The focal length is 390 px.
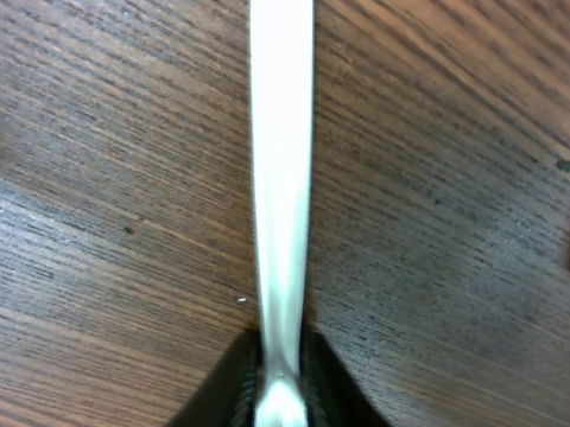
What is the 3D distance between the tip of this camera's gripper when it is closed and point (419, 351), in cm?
3.9

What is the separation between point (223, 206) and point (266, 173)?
1.3 cm

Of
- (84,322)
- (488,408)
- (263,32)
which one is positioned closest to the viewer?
(263,32)

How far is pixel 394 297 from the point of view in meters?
0.098

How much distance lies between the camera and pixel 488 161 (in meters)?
0.087

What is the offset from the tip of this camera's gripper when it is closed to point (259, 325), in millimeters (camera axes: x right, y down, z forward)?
(-6, -6, 2)

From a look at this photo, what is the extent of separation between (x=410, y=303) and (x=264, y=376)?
4.2cm

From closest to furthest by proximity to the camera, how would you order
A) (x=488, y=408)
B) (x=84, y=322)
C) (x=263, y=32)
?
(x=263, y=32) → (x=84, y=322) → (x=488, y=408)

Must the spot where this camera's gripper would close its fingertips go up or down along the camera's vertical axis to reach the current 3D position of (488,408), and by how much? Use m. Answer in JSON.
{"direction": "down", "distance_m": 0.025}

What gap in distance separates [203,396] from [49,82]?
2.58 inches

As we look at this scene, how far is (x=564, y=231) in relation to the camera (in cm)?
9.4

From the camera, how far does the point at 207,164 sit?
83mm

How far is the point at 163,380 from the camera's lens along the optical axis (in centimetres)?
10.3

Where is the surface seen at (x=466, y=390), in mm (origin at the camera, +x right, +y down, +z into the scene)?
(53, 52, 112)

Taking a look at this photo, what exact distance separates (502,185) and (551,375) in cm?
6.6

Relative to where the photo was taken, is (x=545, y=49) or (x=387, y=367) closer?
(x=545, y=49)

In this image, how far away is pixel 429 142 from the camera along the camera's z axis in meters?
0.084

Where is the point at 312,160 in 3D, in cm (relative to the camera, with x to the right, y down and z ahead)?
(0.6, -1.1, 8.2)

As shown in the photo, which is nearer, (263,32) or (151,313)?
(263,32)

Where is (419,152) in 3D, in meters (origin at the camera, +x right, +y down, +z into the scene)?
(0.030, -0.013, 0.085)

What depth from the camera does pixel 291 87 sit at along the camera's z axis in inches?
2.95

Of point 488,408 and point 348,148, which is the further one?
point 488,408

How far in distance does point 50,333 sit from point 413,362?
3.77 inches

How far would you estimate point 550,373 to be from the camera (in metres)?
0.112

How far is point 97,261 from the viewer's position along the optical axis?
8.9 centimetres

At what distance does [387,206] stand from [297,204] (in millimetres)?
22

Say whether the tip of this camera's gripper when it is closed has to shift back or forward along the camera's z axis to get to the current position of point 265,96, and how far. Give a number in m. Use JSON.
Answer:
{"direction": "back", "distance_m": 0.020}
